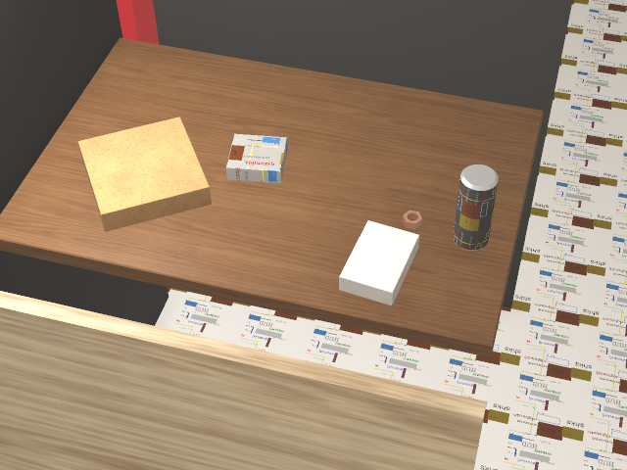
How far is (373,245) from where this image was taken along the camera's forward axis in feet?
5.060

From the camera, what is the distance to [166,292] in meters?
2.479

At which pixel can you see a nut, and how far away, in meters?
[412, 215], 1.614 meters

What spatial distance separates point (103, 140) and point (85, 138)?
7.6 cm

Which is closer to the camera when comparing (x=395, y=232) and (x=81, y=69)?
(x=395, y=232)

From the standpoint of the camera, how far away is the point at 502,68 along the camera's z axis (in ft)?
6.519

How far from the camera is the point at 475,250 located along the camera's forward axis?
5.142ft

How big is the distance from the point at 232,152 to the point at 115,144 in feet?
0.615

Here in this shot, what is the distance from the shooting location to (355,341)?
2411 millimetres

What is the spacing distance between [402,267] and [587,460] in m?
0.915

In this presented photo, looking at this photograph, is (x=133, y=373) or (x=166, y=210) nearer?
(x=133, y=373)

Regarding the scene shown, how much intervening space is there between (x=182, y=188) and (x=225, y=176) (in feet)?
0.318

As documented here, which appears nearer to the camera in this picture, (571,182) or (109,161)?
(109,161)

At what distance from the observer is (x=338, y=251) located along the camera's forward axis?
1.576m

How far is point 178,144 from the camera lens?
66.22 inches

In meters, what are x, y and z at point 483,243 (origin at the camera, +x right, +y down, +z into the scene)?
(0.251, 0.012, 1.563)

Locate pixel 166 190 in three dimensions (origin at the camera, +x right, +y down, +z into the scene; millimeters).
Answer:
(-225, -68, 1612)

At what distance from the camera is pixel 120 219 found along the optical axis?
1601mm
